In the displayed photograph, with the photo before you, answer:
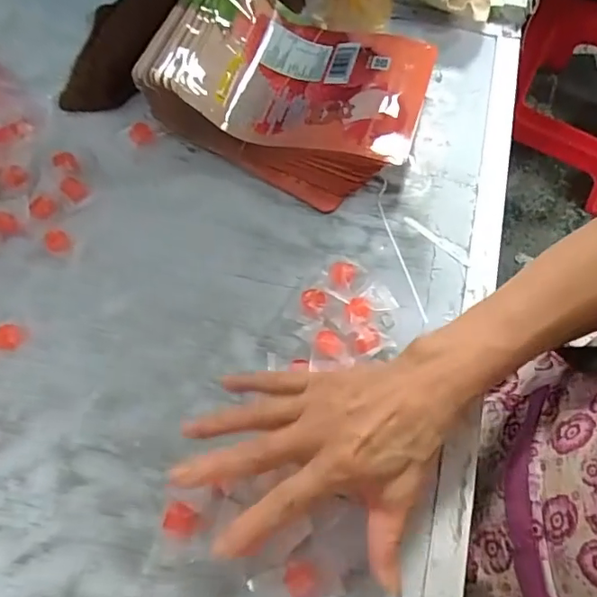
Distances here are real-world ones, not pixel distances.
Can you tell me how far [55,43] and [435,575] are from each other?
2.105 ft

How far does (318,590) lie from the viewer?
0.347 m

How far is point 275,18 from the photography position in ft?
1.672

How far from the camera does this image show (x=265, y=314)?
0.443m

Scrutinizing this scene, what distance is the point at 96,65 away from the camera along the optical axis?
55.0 centimetres

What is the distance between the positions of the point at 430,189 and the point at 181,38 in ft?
0.858

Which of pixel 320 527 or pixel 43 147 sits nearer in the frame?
pixel 320 527

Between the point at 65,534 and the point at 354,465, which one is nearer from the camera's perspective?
the point at 354,465

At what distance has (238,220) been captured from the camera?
0.481m

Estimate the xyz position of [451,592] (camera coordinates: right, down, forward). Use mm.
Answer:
(99, 189, 340)

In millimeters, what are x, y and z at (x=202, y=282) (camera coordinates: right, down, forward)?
(-81, -15, 459)

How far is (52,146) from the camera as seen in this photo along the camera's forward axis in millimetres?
529

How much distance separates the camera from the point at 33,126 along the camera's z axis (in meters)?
0.541

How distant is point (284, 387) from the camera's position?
1.160ft

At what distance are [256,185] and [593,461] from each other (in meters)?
0.354

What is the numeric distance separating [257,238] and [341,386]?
183 millimetres

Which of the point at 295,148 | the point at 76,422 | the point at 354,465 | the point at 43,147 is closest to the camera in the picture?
the point at 354,465

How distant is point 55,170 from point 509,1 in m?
0.510

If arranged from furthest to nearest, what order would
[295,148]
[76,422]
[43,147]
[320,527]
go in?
1. [43,147]
2. [295,148]
3. [76,422]
4. [320,527]

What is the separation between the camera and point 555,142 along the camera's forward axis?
107.5 cm

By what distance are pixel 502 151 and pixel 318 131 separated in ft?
0.598

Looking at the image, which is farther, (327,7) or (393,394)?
(327,7)

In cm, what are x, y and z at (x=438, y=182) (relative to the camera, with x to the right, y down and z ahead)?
(13.1, -10.8, 47.3)
